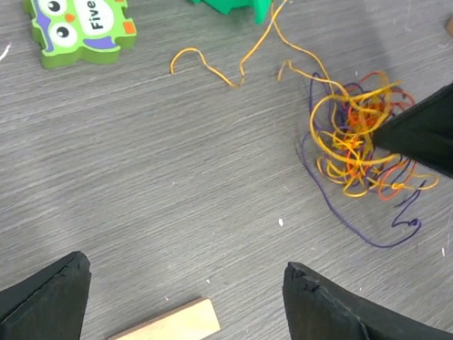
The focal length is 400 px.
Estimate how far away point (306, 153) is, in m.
0.345
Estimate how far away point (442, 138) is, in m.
0.278
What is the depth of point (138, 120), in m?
0.296
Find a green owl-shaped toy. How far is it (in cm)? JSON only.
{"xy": [84, 29], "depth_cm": 27.1}
